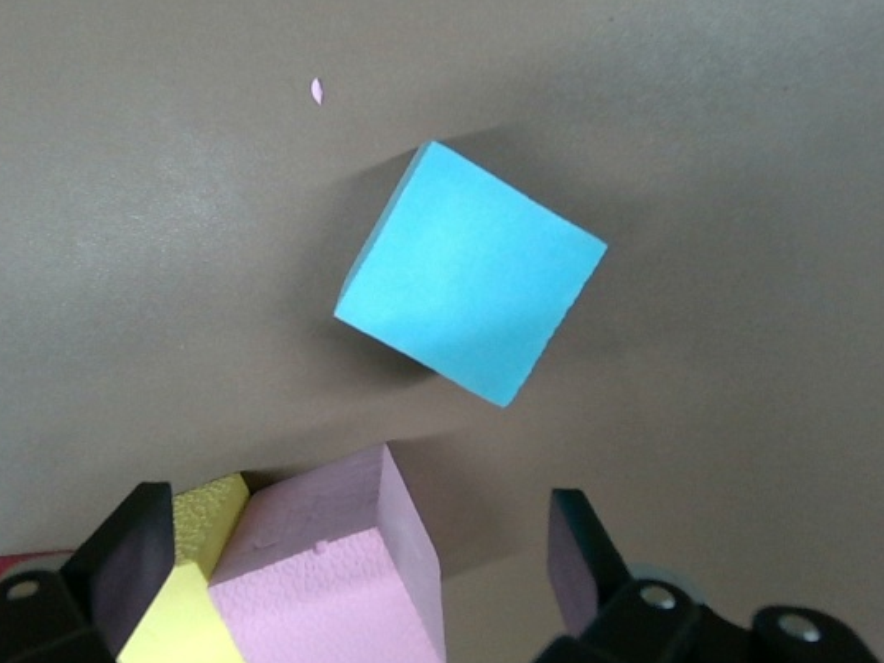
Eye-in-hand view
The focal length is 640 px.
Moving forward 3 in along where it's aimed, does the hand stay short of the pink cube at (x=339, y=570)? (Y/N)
N
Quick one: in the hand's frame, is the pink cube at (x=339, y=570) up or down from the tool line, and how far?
down 1.3 in
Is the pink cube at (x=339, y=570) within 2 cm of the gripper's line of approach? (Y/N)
N
